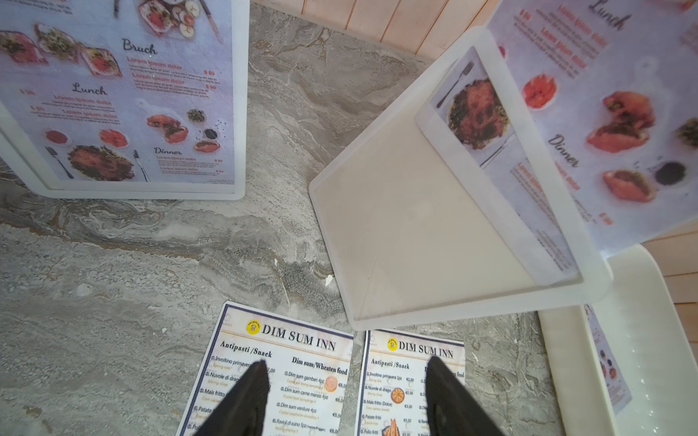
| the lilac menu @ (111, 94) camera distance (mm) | 172 |
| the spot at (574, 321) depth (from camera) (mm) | 339 |
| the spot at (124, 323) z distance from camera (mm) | 219 |
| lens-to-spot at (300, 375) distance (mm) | 256 |
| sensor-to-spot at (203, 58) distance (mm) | 169 |
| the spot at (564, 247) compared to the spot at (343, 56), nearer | spot at (564, 247) |
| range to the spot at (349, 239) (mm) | 270 |
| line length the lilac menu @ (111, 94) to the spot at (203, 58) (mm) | 66 |
